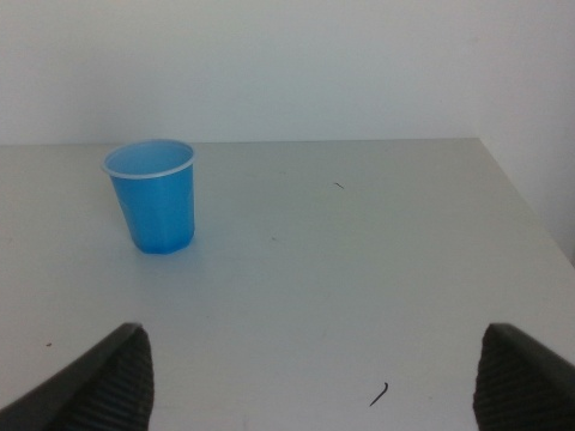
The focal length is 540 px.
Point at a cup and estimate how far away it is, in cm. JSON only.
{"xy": [159, 228], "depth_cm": 42.9}
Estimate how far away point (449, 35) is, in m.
0.581
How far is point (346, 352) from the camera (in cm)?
33.7
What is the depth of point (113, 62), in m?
0.611
